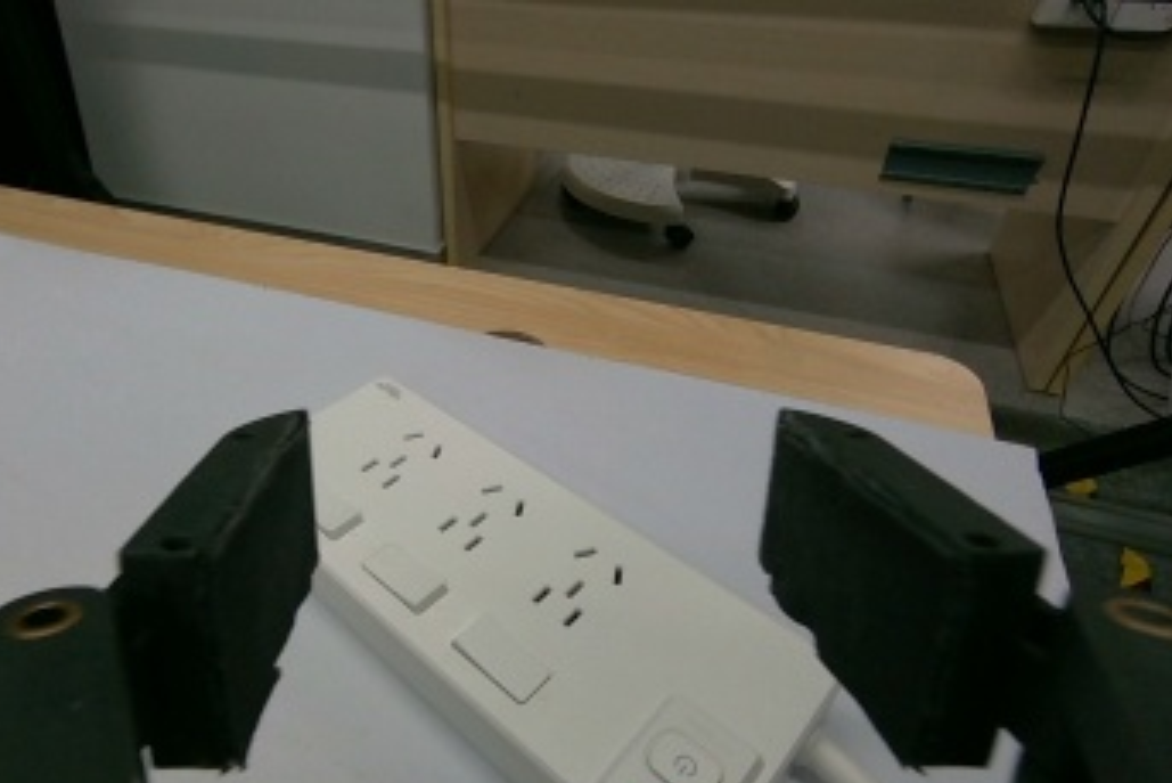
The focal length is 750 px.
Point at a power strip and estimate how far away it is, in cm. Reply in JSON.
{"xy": [630, 692], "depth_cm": 21.2}
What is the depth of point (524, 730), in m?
0.204
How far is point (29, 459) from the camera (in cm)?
33.1
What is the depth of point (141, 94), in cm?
158.0
